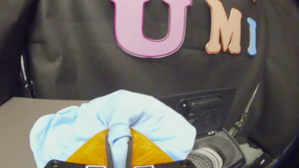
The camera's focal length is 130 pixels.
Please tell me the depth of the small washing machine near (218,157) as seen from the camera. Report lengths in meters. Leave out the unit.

0.357

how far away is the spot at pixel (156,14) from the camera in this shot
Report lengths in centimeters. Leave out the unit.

41.6

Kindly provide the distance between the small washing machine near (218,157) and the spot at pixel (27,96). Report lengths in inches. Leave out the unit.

30.0

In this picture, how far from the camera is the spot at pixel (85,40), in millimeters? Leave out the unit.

395

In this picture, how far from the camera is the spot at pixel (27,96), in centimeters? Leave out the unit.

34.5

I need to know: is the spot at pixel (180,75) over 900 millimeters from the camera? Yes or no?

No.

